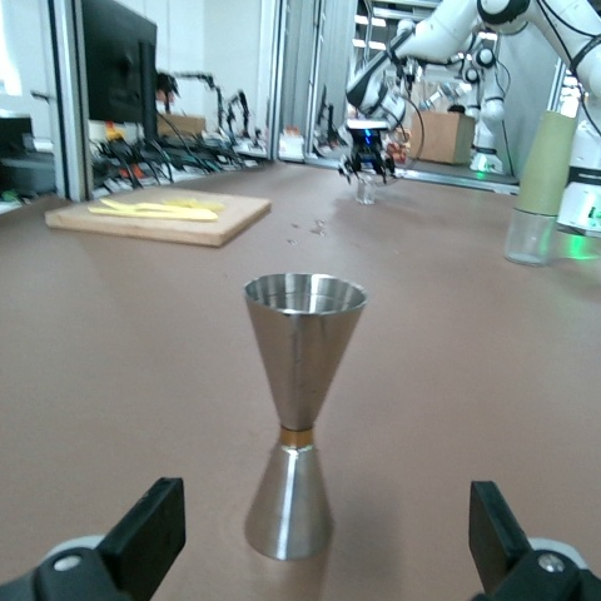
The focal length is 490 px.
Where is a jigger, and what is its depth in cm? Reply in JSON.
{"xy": [303, 313], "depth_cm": 16.9}
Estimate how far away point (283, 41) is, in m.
1.837
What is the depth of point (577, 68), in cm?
103.9
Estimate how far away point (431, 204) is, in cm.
132.7
